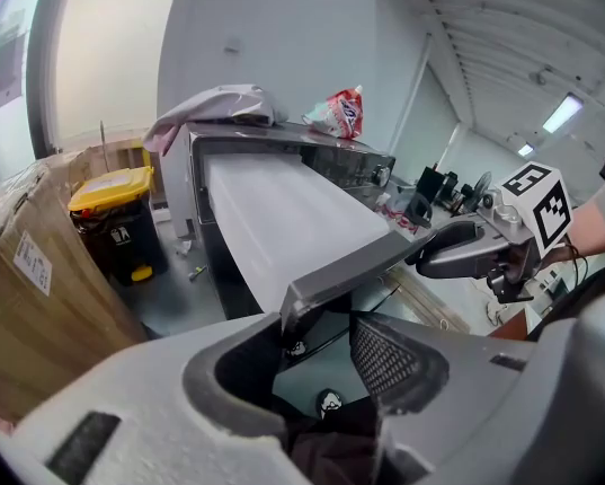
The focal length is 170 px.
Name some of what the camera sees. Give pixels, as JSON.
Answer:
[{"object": "yellow-lidded bin", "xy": [118, 208]}]

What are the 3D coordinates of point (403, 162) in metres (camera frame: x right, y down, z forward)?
(1.706, -1.332, 2.395)

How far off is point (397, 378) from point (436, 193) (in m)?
3.240

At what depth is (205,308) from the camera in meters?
0.831

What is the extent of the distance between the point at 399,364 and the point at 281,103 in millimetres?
607

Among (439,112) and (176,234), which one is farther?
(439,112)

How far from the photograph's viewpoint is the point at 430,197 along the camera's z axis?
234.9cm

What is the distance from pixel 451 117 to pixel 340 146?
4.744m

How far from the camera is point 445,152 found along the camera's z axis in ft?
11.205

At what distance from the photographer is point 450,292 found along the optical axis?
154.2cm

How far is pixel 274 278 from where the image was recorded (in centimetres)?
12.6

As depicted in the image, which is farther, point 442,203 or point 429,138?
point 442,203

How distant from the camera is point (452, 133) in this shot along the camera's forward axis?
2.976 meters

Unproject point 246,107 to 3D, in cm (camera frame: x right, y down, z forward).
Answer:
(-12.8, -29.2, 30.0)

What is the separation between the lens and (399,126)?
1646 millimetres

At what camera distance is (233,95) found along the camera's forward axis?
0.919 feet

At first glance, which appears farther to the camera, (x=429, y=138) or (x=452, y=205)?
(x=452, y=205)

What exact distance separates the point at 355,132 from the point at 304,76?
0.739 metres
